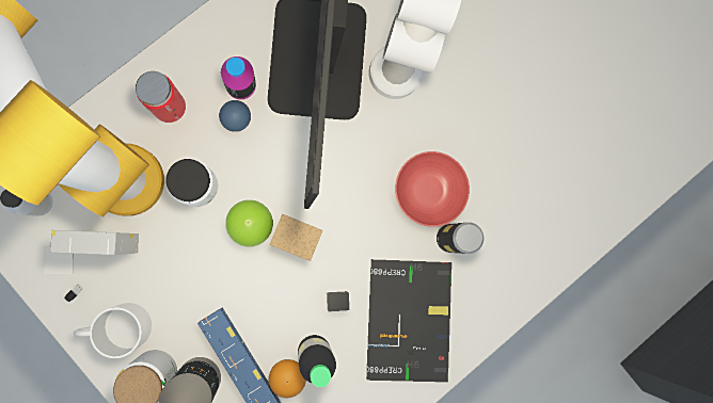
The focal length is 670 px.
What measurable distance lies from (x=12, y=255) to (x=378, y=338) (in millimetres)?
665

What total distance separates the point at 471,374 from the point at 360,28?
1177 mm

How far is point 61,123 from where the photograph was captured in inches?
28.78

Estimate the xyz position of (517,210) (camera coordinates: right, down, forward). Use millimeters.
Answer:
(303, 17, 1275)

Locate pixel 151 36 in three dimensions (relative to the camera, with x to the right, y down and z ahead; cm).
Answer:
(-60.3, -48.4, 197.1)

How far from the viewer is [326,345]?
1.118 meters

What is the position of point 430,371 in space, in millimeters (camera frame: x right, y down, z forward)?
(135, 310, 1229)

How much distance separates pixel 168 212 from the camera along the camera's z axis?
1.208m

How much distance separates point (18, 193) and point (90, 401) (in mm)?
1352

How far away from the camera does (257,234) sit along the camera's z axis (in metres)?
1.153

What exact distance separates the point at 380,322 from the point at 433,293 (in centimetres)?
11.1

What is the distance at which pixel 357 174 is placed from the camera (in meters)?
1.248

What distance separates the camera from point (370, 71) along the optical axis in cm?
123.0

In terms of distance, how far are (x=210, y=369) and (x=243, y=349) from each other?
66mm

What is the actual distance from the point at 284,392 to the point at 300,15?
2.229 feet

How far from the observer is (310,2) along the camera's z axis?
124.8 centimetres

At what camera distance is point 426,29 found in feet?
3.339

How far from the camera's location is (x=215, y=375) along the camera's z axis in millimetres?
1136
